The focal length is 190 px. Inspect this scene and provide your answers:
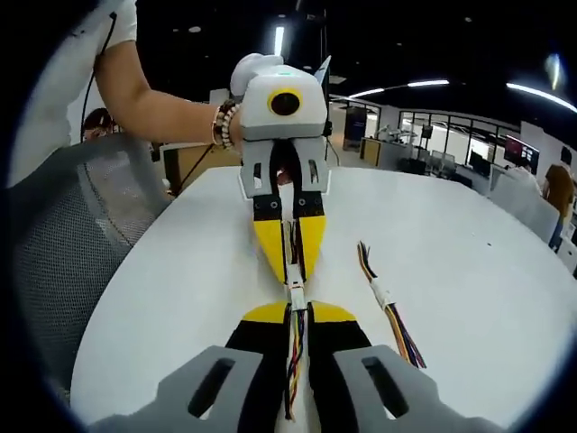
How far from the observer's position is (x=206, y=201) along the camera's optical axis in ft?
1.052

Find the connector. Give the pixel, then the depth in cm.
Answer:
(296, 292), 13.0 cm

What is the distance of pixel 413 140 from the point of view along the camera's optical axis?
437.1cm

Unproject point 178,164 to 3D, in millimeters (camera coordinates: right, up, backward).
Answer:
(-1297, 609, -1763)

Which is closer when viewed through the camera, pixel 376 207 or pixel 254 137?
pixel 254 137

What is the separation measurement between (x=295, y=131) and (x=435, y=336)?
218 millimetres

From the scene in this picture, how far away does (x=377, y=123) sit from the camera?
5.095 meters

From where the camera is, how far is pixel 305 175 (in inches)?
6.25

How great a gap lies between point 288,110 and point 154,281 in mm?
202

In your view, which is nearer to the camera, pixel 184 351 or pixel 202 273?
pixel 184 351

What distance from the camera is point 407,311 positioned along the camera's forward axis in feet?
0.436

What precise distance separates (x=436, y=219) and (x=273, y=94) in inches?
14.17

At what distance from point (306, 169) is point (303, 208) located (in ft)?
0.124

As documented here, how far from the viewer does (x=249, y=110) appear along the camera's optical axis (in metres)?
0.135

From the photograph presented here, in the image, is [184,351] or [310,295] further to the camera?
[310,295]

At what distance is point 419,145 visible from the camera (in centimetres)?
431.1

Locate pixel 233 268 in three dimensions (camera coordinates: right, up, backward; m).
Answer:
(-0.061, -0.049, -0.179)

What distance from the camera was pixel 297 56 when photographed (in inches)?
125.39
